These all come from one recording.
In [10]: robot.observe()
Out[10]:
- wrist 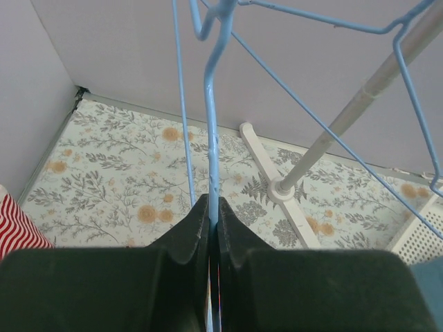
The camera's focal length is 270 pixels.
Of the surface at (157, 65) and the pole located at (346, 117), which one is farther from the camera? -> The surface at (157, 65), I'd say.
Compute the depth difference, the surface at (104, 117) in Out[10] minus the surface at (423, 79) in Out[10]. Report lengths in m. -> 0.19 m more distance.
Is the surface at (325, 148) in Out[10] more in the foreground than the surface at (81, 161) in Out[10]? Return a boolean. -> true
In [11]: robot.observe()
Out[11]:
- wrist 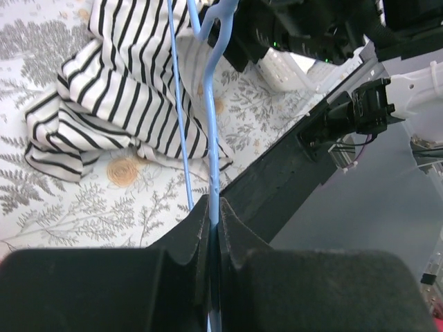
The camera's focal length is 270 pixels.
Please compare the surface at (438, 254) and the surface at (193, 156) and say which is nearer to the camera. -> The surface at (193, 156) is closer to the camera.
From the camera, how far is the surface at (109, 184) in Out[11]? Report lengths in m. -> It's about 0.36 m away.
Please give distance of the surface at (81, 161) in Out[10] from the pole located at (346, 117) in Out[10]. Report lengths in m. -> Straight line: 0.54 m.
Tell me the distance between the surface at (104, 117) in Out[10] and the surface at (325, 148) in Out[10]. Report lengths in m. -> I'd say 0.51 m.
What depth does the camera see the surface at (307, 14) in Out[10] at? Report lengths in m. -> Its depth is about 0.41 m.
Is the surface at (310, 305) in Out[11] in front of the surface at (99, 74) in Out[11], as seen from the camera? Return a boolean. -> true
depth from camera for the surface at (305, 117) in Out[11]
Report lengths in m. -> 0.55 m, roughly.
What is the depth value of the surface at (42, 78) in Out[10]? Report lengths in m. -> Looks like 0.57 m.
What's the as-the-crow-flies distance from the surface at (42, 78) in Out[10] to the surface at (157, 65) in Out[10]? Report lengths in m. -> Estimated: 0.25 m.
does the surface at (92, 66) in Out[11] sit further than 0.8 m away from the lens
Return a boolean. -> false
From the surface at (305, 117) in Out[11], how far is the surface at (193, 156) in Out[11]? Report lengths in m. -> Close to 0.27 m.
